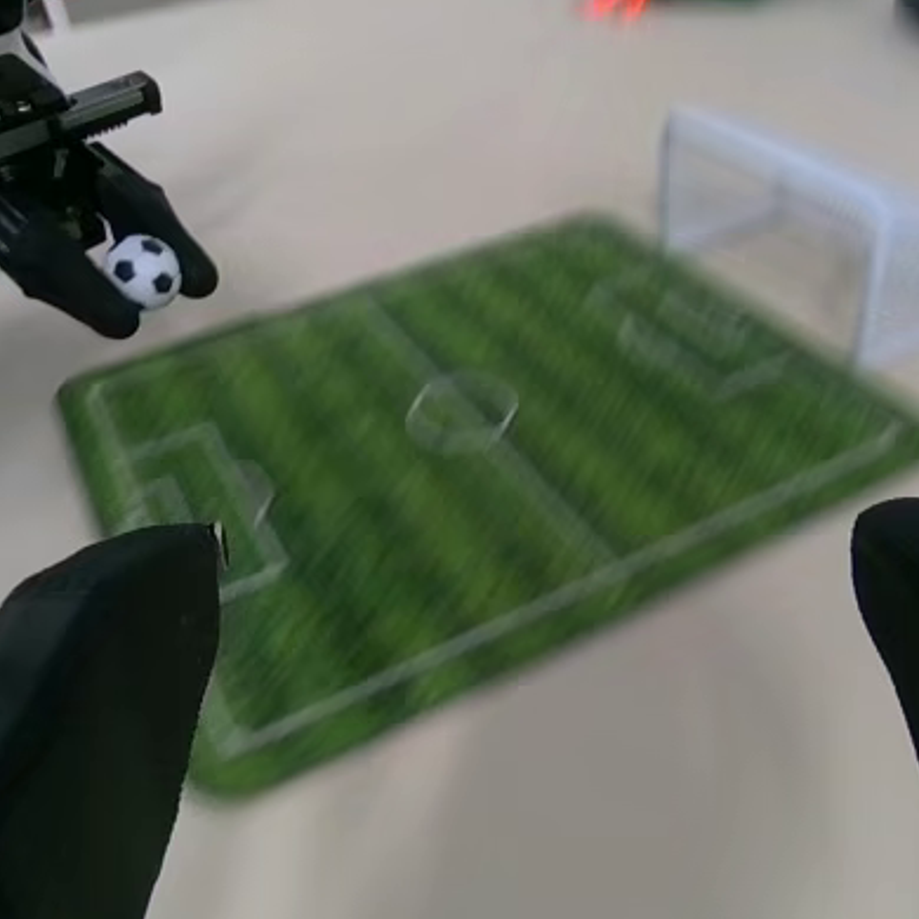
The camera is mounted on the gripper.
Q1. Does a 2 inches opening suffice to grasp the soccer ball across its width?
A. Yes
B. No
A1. A.

